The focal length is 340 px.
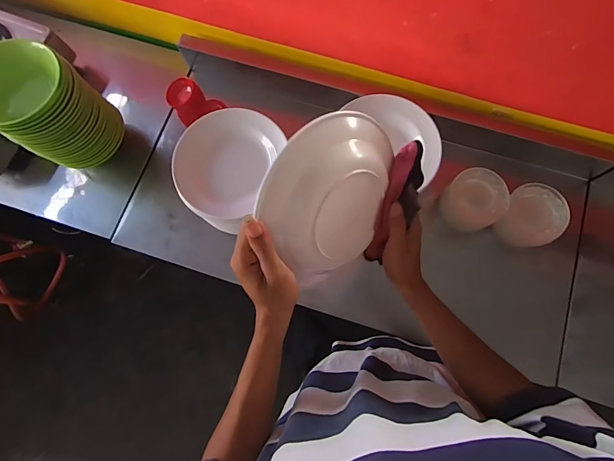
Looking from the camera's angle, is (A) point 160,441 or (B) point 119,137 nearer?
(B) point 119,137

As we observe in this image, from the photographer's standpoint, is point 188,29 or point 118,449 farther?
point 118,449

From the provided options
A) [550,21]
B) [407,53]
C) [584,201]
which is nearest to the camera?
[550,21]

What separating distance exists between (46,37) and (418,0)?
82.6cm

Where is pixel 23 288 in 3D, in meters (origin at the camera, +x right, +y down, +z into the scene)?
(-1.056, 0.217, 1.352)

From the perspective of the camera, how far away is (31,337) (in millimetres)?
1436

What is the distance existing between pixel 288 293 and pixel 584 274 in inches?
32.64

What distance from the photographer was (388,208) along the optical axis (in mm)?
418

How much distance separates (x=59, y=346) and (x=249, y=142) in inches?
53.69

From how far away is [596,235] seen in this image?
0.79 meters

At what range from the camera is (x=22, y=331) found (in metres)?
1.41

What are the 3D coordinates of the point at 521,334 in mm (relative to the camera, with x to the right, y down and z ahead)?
(464, 223, 715)

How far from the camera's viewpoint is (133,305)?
1.57 metres

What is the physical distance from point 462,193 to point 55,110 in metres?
0.81

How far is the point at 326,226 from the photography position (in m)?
0.38

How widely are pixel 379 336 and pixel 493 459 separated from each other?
1.294ft

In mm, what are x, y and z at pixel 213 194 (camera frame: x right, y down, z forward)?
(-193, -76, 730)

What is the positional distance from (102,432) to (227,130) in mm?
1528

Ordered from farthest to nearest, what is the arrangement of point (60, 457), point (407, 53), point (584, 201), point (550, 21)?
point (60, 457) → point (584, 201) → point (407, 53) → point (550, 21)

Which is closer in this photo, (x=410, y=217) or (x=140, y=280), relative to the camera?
(x=410, y=217)

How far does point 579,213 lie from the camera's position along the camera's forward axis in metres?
0.77

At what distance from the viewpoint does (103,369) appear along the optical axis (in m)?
1.58

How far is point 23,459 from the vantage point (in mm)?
1502
